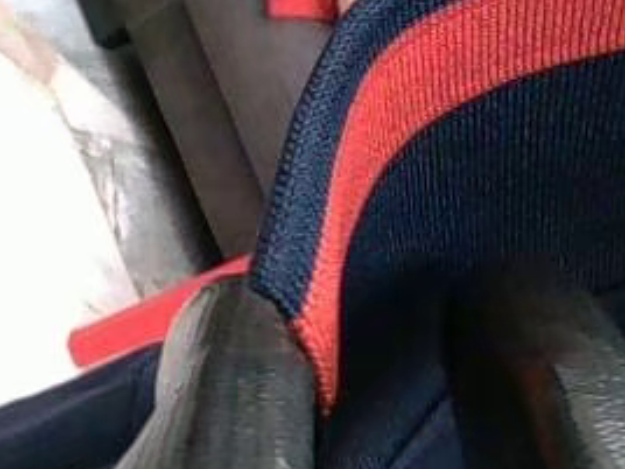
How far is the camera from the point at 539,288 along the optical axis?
7.9cm

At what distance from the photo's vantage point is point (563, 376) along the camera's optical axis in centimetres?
6.9

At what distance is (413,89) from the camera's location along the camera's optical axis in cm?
8.9

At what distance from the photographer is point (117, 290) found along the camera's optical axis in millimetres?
1441

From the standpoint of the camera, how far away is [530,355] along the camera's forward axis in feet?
0.24

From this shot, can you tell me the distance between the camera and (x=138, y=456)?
0.215ft

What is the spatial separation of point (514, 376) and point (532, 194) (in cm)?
3.4

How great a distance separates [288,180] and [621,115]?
0.04 metres

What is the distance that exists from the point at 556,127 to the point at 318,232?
0.104 ft

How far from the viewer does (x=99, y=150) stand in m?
1.59

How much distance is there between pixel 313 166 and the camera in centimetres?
7.9

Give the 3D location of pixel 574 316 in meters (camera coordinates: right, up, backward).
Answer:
(0.021, -0.007, -0.076)

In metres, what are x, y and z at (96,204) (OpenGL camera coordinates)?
(-0.342, 0.048, -1.505)

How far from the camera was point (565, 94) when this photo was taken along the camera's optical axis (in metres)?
0.09

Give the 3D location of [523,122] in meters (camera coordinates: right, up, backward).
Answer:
(0.021, 0.011, -0.095)

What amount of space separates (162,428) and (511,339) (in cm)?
2.9
